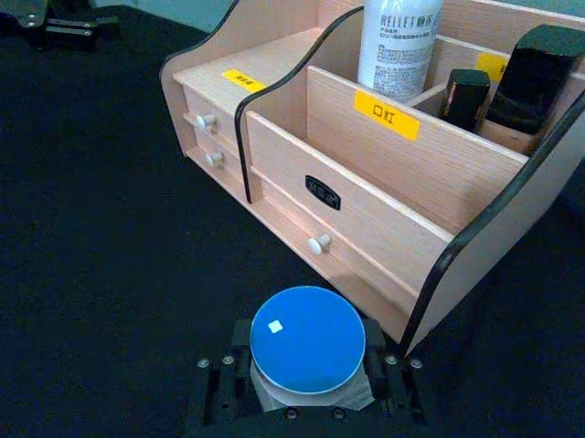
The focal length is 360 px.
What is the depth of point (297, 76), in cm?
25.7
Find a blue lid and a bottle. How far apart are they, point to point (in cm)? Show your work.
Blue lid: at (307, 342), depth ≈ 14.5 cm
Bottle: at (398, 34), depth ≈ 20.1 cm
Difference in the image plane ≈ 16.3 cm
Depth difference = 20.1 - 14.5 = 5.6 cm
Total distance = √(difference in the image plane² + depth difference²) = √(16.3² + 5.6²) = 17.2 cm
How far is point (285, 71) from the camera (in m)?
0.303
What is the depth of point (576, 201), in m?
0.292
